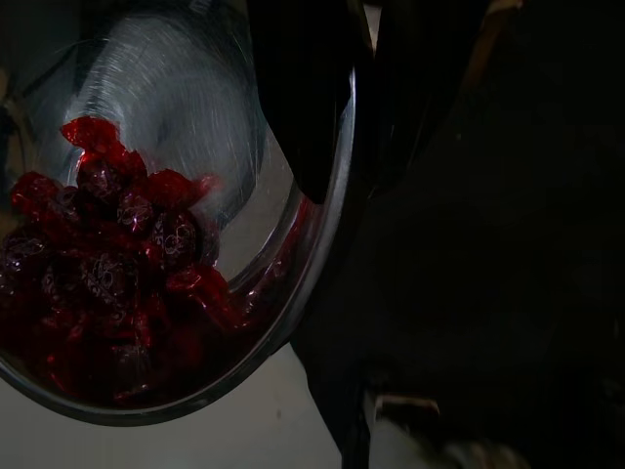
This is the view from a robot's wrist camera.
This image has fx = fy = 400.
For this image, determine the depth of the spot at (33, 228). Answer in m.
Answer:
0.149 m
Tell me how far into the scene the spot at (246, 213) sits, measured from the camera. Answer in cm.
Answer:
13.2 cm
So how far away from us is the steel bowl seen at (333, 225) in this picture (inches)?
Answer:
3.2 in
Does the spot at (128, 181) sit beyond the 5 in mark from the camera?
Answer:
yes
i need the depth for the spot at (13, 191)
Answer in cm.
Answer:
16.2 cm
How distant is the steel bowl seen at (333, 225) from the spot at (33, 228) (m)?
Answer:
0.129 m
